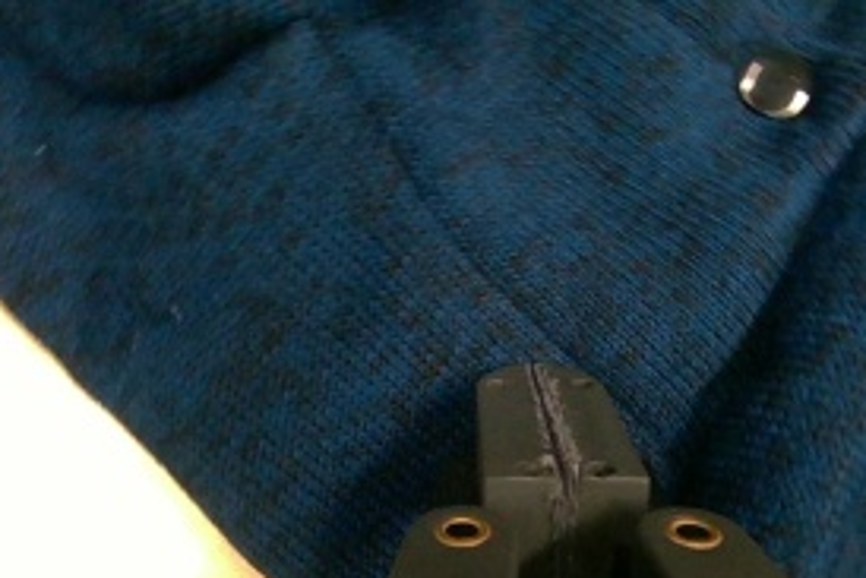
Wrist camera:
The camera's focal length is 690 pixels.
width of the small round snap button in scene:
1.4 cm
measured depth of the small round snap button:
12.9 cm
